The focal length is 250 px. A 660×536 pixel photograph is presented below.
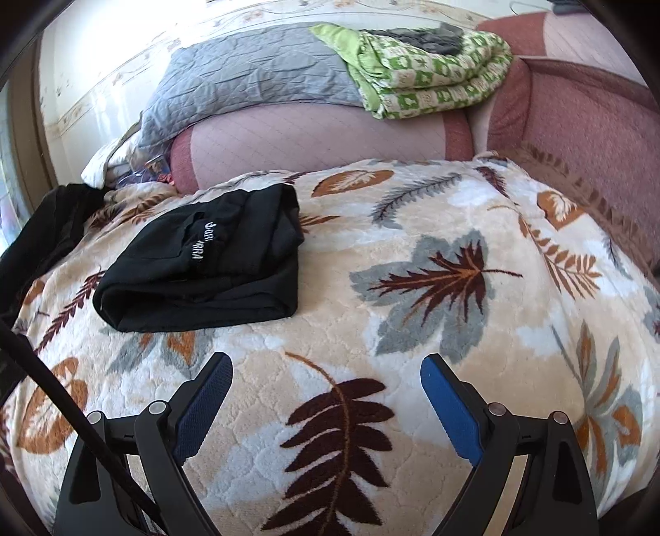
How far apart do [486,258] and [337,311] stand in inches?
5.95

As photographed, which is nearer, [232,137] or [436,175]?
[436,175]

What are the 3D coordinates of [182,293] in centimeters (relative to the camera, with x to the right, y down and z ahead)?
(-11.6, 0.8, 18.2)

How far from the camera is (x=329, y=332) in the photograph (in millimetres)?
176

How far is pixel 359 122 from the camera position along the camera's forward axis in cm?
48.2

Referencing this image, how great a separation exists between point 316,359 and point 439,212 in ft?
0.789

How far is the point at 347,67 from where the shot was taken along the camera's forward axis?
0.402 metres

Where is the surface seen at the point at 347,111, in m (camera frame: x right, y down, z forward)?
(0.048, -0.386, 0.473)

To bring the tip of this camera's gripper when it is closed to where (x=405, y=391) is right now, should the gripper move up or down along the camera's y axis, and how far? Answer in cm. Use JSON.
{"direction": "down", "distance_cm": 2.7}

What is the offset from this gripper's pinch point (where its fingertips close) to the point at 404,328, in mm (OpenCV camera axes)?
(53, -5, 41)

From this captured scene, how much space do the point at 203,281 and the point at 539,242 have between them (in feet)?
1.185

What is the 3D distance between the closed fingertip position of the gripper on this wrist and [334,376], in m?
0.028

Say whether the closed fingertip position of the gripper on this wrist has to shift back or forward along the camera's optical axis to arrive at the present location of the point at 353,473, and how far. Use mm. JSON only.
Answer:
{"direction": "back", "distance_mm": 30}

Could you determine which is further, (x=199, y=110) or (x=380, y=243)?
(x=199, y=110)

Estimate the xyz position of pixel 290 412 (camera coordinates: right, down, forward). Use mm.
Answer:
(-21, 73, 131)

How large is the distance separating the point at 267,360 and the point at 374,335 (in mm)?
75

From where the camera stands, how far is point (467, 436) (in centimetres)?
6.4

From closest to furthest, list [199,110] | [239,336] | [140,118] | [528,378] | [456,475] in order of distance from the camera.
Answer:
[456,475], [528,378], [239,336], [199,110], [140,118]

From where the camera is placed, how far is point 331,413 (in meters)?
0.128

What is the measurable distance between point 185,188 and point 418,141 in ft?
1.943

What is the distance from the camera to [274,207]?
0.800 ft

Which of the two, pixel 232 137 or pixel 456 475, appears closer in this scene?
pixel 456 475

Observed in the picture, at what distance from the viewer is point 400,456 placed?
103 mm

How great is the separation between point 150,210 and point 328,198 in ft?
1.415

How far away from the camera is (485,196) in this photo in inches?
10.62

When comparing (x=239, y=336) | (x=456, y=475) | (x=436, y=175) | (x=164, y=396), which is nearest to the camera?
(x=456, y=475)

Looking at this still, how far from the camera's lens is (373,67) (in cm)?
35.1
